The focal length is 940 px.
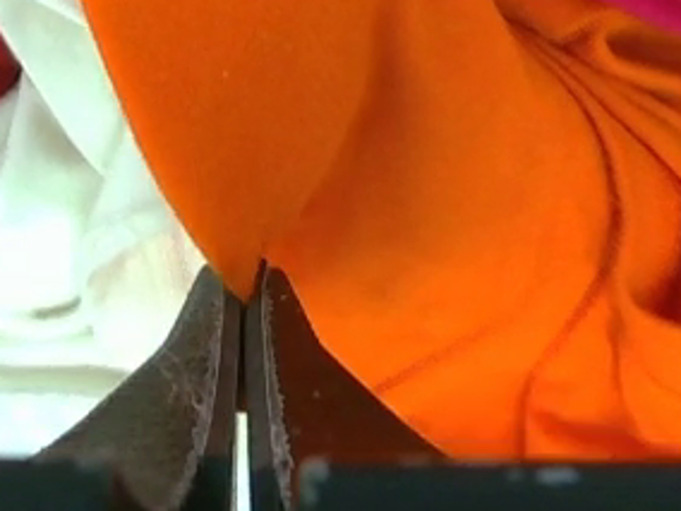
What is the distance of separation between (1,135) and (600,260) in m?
0.118

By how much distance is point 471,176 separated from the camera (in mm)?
158

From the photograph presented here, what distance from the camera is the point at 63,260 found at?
0.180 m

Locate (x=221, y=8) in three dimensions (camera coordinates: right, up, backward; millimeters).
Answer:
(-17, 35, -130)

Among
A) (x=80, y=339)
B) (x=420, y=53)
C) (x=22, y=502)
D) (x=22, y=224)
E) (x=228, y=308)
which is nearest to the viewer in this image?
(x=22, y=502)

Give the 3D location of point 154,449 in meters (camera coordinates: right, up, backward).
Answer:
(-0.016, -0.016, -0.080)

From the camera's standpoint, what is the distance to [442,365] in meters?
0.188

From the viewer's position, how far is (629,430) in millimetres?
200

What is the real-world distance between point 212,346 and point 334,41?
0.053 meters

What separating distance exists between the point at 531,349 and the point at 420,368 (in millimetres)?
23

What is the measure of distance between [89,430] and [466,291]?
0.095 meters

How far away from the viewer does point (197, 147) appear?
13.2cm

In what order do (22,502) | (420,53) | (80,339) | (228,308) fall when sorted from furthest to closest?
(80,339), (420,53), (228,308), (22,502)

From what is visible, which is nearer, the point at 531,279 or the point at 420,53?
the point at 420,53

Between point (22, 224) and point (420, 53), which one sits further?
point (22, 224)

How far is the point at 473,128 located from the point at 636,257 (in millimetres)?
45

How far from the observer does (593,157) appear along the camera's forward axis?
173 millimetres

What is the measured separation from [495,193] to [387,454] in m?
0.088

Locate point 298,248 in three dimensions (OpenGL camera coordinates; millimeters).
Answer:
(-7, 1, -154)

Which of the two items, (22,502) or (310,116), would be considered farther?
(310,116)

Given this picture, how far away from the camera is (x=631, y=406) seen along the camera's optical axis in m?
0.196

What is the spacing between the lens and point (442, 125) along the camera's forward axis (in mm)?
153

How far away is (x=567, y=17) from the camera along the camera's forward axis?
163 millimetres
